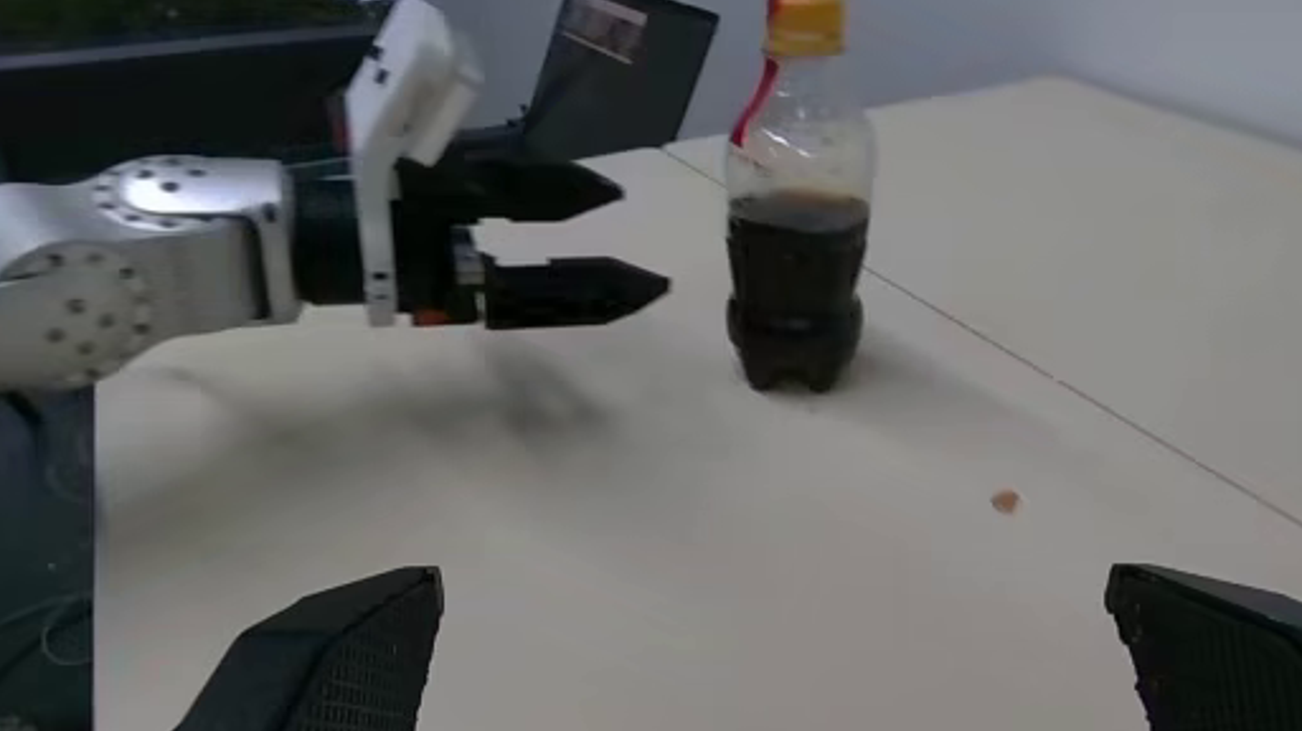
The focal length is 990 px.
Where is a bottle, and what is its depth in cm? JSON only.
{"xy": [803, 135], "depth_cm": 38.7}
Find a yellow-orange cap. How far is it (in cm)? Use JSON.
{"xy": [803, 13], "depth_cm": 37.5}
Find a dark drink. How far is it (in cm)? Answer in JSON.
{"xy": [798, 242], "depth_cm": 39.9}
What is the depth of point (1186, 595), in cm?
8.9
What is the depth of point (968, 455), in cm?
39.6
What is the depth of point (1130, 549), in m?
0.347
